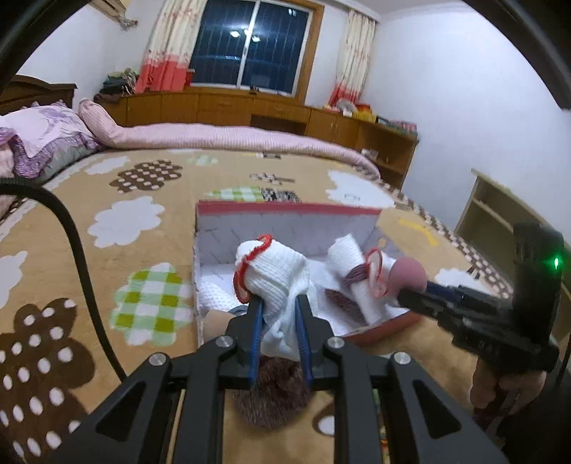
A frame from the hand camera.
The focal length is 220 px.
the spot at pixel (312, 216) distance to camera (cm)	29.0
the spot at pixel (148, 336) depth estimate (cm)	17.7
nearer the camera, the spot at pixel (320, 128) or the spot at pixel (313, 357)	spot at pixel (313, 357)
nearer to lens (the spot at pixel (358, 81) / the spot at pixel (173, 202))	spot at pixel (173, 202)
